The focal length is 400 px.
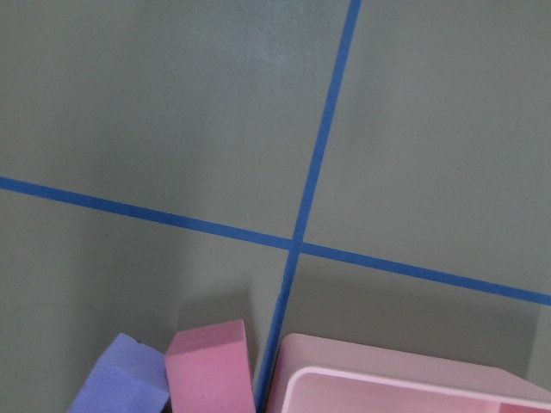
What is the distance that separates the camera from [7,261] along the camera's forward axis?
1.106 ft

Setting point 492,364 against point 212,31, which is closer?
point 212,31

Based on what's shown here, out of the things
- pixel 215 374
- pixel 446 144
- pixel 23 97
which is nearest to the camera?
pixel 215 374

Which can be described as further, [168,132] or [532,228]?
[532,228]

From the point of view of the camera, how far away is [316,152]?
1.194 feet

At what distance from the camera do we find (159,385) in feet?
0.983

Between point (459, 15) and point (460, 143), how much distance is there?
0.399 ft

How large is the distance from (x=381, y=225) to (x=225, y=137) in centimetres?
16.6

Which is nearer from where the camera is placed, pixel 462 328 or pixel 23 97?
pixel 23 97

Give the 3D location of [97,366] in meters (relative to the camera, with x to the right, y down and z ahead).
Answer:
(-0.130, 0.118, 0.289)

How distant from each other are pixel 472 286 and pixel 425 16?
260mm

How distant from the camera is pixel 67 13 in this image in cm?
34.1

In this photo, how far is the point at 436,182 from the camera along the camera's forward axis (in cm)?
37.7

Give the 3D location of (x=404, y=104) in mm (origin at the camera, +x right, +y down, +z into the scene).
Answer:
(120, -94, 372)

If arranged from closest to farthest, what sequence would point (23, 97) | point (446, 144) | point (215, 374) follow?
point (215, 374)
point (23, 97)
point (446, 144)

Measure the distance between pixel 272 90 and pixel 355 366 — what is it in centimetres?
24.0

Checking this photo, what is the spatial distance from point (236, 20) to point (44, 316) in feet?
1.013

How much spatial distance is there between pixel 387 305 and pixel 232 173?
19.1cm

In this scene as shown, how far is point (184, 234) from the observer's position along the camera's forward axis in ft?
1.156

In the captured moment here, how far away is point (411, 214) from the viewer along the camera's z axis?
37.4cm

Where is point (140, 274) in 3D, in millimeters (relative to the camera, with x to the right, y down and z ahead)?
(-118, 61, 349)

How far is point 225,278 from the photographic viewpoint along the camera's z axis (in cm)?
35.7

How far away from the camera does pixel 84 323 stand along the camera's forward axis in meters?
0.344
